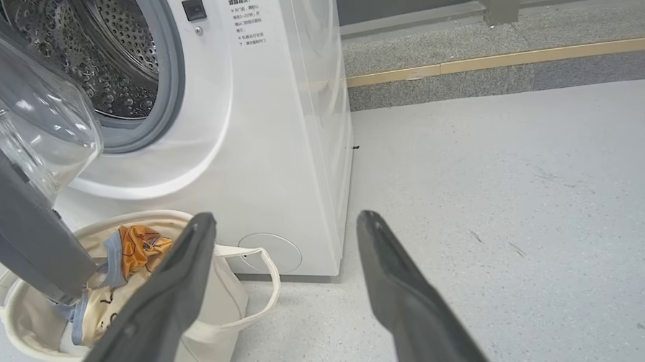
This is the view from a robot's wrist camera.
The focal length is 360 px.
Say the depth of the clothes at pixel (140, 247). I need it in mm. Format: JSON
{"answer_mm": 487}

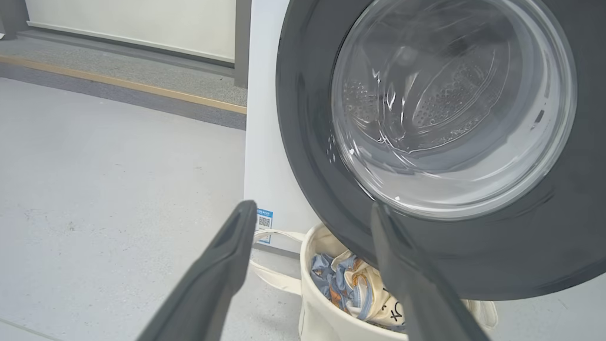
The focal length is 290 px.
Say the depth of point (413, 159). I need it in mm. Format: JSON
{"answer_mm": 534}

